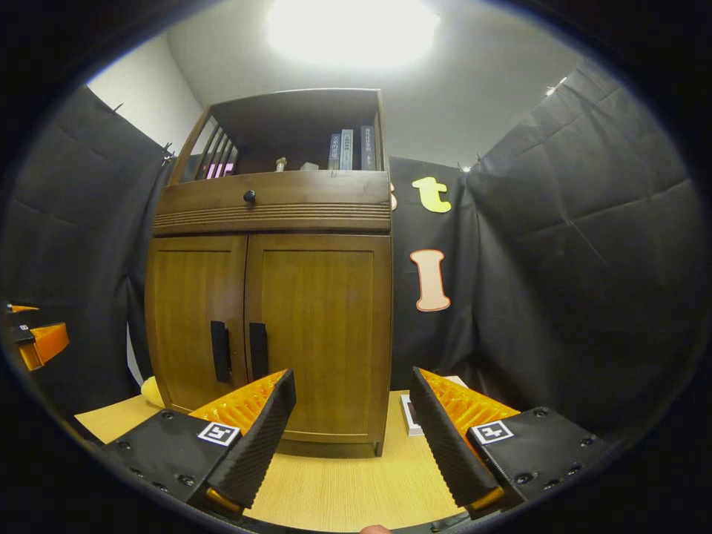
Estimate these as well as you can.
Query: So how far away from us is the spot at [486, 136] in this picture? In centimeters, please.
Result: 128.3
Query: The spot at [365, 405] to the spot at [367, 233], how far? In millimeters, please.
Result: 386
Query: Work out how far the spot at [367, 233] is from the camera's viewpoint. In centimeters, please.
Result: 44.9
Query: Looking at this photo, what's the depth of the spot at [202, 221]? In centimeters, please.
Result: 41.9
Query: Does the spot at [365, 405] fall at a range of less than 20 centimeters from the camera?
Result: No
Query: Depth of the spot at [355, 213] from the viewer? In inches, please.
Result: 17.7
